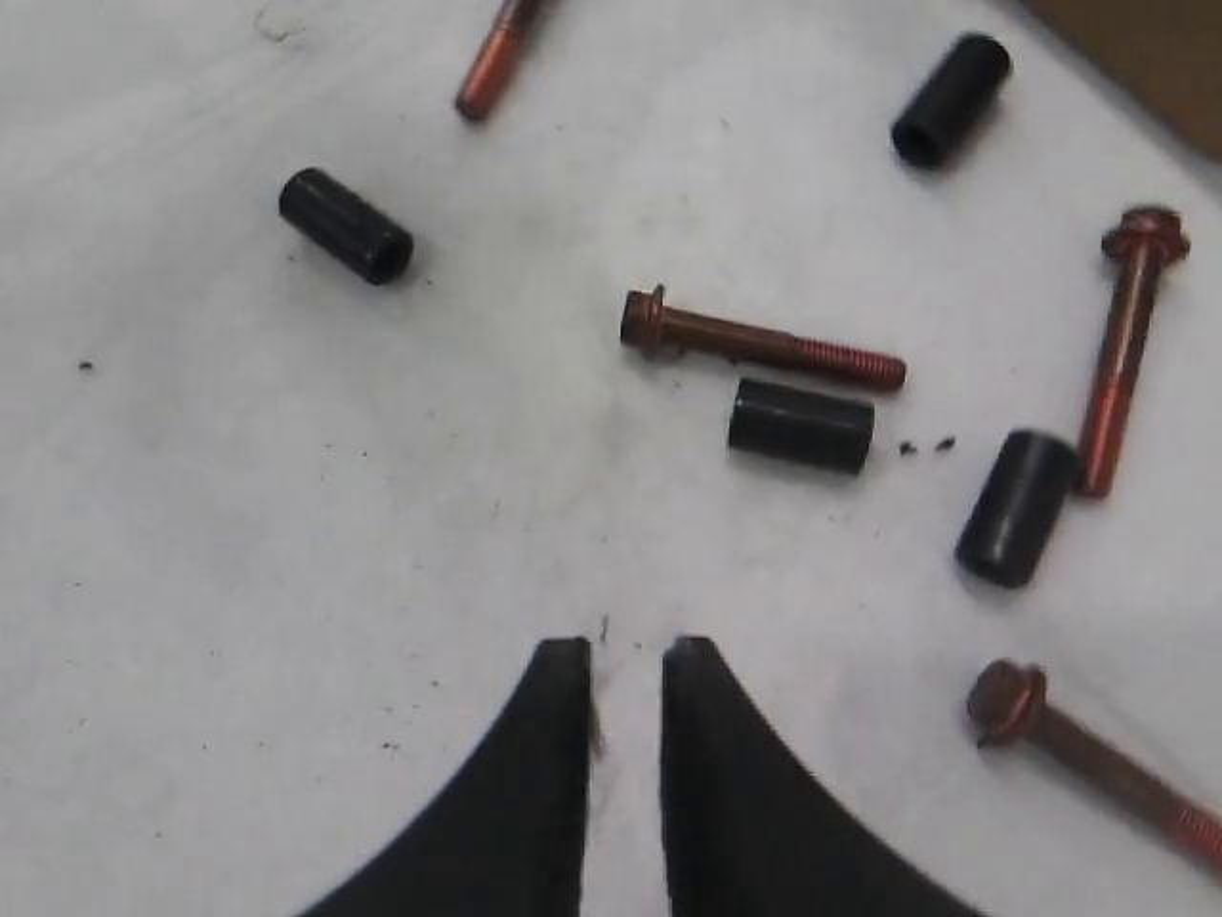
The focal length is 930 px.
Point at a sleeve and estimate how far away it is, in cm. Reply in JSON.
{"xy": [802, 423], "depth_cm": 22.4}
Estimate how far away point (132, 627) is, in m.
0.229
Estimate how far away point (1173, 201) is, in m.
0.253
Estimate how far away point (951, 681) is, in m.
0.224
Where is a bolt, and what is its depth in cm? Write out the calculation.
Position in the image: (764, 344)
Opposite edges: (624, 311), (892, 393)
Size in the image = sqrt((892 - 624)^2 + (393 - 311)^2) = 280 px
Real size: about 7.3 cm
Distance = focal length * real size / size in the image = 930 * 7.3 / 280 = 24.2 cm
